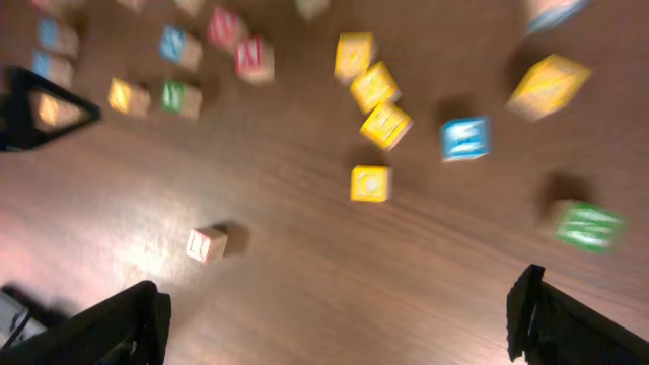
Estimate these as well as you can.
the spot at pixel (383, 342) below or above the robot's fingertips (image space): Below
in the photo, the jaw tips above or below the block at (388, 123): Below
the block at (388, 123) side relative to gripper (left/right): Right
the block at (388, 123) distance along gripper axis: 22.0 cm
